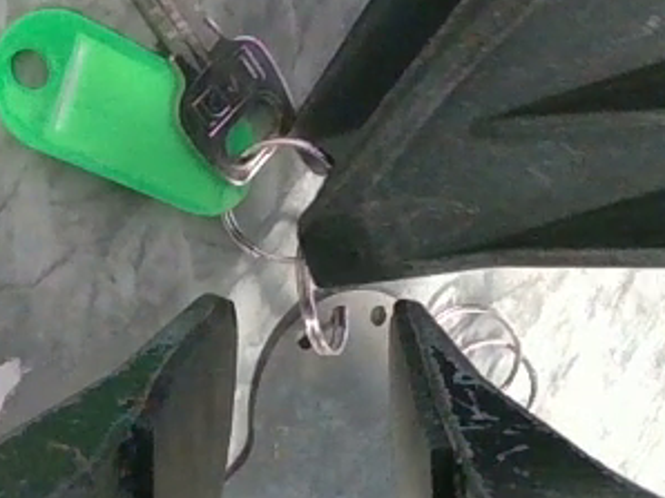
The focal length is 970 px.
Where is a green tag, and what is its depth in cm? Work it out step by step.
Position in the image: (83, 88)
Edge pixels: (94, 170), (153, 53)
Apparent size = sqrt((153 - 94)^2 + (170 - 53)^2) = 131 px
Physical size ≈ 2.1 cm
Distance from the camera = focal length * physical size / apparent size = 970 * 2.1 / 131 = 15.5 cm
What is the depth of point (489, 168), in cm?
13.7
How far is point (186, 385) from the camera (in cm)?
10.8
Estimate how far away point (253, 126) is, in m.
0.168
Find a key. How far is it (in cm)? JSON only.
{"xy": [235, 99], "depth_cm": 16.6}
